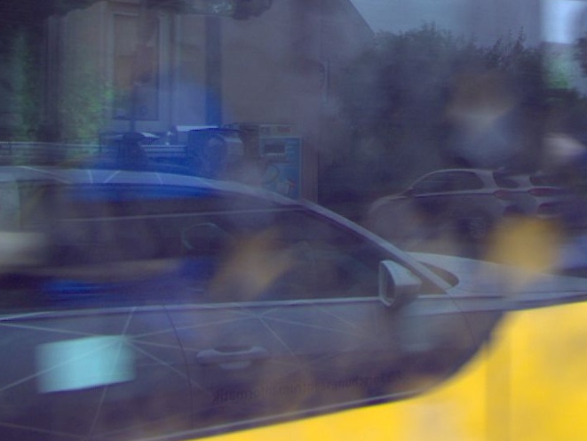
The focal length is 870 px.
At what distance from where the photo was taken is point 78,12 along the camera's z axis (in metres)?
1.38

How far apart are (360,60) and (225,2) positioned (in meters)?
0.71

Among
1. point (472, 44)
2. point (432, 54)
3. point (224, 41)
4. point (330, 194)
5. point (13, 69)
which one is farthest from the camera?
point (330, 194)

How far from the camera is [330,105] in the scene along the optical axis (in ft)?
6.75

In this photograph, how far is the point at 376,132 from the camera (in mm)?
2023

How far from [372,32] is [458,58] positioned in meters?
0.30

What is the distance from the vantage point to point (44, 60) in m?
1.41

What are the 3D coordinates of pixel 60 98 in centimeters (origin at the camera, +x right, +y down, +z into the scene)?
(-37, -19, 139)

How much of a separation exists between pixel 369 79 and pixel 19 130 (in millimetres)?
880

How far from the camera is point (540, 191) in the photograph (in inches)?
79.8

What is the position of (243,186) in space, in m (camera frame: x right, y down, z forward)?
(-0.11, -0.08, 2.01)

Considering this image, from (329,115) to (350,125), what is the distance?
6 centimetres

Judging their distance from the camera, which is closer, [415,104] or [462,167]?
[415,104]

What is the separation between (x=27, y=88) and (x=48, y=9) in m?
0.13

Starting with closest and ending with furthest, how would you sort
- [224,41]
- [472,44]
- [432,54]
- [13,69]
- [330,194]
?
[13,69] → [224,41] → [472,44] → [432,54] → [330,194]

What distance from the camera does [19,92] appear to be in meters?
1.37

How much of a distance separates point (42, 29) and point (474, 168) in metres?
0.96

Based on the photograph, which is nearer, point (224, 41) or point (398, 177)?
point (224, 41)

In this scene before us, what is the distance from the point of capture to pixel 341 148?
6.41 feet

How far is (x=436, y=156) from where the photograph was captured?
1.71 m

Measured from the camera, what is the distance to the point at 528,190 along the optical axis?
202 cm

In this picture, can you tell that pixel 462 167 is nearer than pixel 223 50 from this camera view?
No

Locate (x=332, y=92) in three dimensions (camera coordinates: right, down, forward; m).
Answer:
(0.09, -0.29, 2.03)
